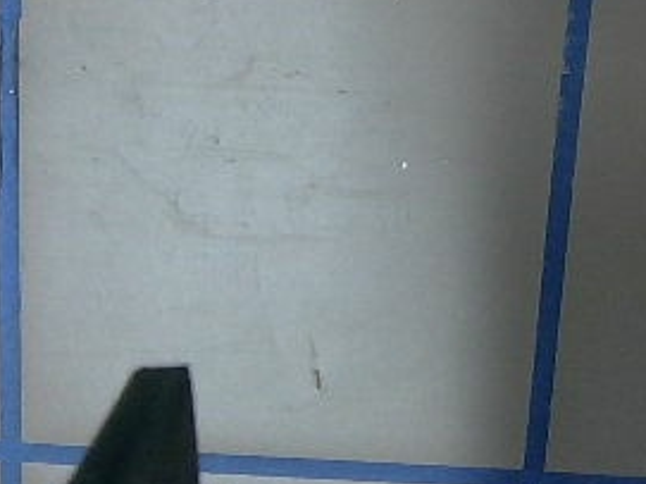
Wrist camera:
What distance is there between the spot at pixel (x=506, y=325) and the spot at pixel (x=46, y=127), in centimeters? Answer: 21.6 cm
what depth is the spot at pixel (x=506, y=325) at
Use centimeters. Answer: 49.7 cm
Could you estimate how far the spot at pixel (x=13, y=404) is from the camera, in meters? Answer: 0.529 m
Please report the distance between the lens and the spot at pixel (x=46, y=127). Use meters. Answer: 0.485 m
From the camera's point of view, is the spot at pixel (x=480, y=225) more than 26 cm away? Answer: yes
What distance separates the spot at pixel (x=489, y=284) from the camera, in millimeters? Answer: 491 mm
